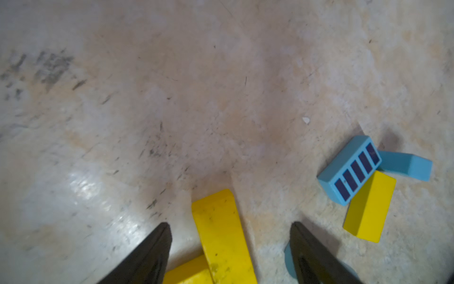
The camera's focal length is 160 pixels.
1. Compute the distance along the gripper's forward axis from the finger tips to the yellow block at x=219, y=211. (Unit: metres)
0.015
